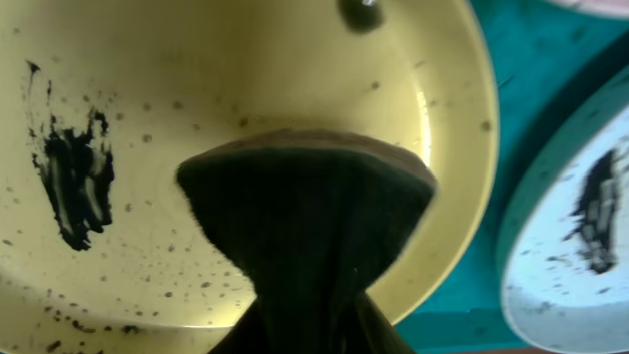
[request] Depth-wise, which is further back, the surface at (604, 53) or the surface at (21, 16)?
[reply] the surface at (604, 53)
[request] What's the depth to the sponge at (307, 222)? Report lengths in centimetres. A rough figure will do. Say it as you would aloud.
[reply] seven centimetres
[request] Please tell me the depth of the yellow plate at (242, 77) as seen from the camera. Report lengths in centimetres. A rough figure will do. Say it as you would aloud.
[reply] nine centimetres
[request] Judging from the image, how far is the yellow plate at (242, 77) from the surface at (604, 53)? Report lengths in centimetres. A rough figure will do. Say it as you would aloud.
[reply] eleven centimetres
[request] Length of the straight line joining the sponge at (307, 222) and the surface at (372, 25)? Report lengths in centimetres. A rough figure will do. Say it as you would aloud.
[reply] six centimetres
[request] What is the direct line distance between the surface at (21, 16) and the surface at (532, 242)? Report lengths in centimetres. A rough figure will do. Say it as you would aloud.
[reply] twenty centimetres
